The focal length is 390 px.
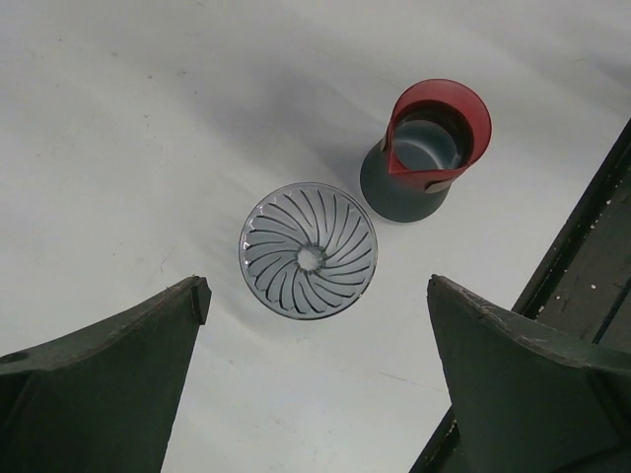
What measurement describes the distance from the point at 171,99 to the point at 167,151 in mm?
60

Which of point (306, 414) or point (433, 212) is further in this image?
point (433, 212)

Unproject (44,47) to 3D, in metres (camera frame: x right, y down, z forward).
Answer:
(-0.305, -0.213, 0.425)

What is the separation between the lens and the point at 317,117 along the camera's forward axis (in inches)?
16.21

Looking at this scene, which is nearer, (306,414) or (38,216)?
(306,414)

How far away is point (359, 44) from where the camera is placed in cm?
42.7

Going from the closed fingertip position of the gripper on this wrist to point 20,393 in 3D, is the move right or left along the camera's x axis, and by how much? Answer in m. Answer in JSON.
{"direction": "left", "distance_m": 0.044}

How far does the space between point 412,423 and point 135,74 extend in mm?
462

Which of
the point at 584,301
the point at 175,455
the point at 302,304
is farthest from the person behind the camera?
the point at 584,301

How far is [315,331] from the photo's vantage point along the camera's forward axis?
37.4 cm

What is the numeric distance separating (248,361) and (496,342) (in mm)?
311

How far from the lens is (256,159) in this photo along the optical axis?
40.3 centimetres

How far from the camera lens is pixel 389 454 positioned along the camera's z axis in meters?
0.356

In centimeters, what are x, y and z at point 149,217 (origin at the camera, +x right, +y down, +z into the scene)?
(-17.3, -2.3, 39.3)

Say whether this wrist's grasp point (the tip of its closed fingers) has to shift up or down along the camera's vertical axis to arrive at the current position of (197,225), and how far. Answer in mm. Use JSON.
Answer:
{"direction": "up", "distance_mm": 32}

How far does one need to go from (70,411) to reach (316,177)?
34.6 cm

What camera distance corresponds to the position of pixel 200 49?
1.396 ft

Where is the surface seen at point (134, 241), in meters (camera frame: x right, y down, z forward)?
(-0.187, 0.003, 0.388)

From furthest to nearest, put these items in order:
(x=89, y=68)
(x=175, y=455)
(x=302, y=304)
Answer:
(x=89, y=68)
(x=175, y=455)
(x=302, y=304)

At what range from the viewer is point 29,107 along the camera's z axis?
1.354ft

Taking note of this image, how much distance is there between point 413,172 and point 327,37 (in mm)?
244

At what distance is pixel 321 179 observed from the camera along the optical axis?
400 mm

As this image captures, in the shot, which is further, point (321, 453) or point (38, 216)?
point (38, 216)

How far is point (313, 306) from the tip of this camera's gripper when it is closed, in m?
0.163

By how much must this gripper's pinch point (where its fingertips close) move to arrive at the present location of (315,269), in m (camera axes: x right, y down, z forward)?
(-0.002, 0.011, 0.220)

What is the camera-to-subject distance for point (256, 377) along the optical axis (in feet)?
1.202

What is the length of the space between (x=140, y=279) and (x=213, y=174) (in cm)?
12.8
